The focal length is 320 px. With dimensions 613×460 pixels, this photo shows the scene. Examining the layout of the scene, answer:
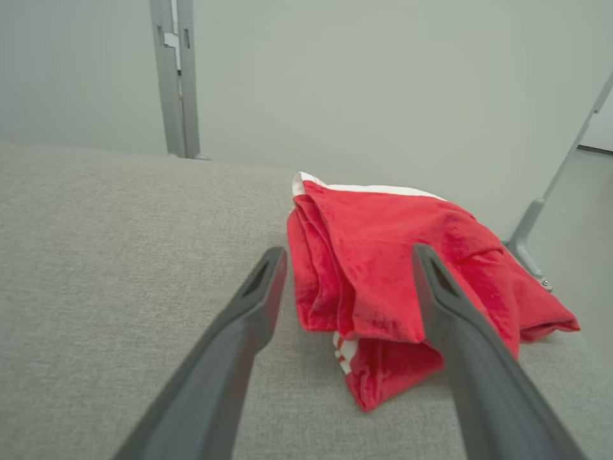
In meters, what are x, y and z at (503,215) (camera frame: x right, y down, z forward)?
(0.589, -0.042, 0.888)

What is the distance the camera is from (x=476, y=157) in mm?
783

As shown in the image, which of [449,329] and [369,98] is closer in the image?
[449,329]

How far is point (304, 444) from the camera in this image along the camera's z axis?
17.0 cm

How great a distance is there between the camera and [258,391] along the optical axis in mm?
189

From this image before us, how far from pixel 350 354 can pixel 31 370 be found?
7.18 inches

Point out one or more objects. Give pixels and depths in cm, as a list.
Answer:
- garment (387, 255): 19.4 cm

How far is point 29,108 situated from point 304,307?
0.859 m

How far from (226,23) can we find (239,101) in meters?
0.148

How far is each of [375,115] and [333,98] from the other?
10.6cm

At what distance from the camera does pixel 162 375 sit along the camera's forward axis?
0.191m

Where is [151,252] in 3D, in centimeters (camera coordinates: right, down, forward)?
(-12.7, 1.9, 27.0)

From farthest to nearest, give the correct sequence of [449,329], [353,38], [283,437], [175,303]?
[353,38] → [175,303] → [283,437] → [449,329]

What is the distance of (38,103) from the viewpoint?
2.315 feet

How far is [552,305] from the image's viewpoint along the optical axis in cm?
23.4

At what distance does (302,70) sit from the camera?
0.677 metres

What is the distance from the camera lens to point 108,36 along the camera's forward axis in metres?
0.635

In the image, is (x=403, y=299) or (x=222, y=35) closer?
(x=403, y=299)
